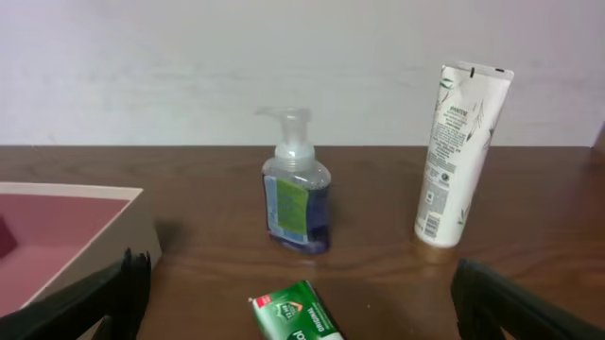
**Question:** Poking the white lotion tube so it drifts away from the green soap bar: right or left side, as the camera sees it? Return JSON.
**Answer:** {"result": "left"}

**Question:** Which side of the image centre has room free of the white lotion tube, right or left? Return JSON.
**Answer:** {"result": "left"}

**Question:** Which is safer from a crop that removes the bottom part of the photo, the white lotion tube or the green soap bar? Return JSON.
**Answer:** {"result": "the white lotion tube"}

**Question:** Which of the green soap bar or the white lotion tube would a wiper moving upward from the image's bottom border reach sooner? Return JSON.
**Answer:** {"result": "the green soap bar"}

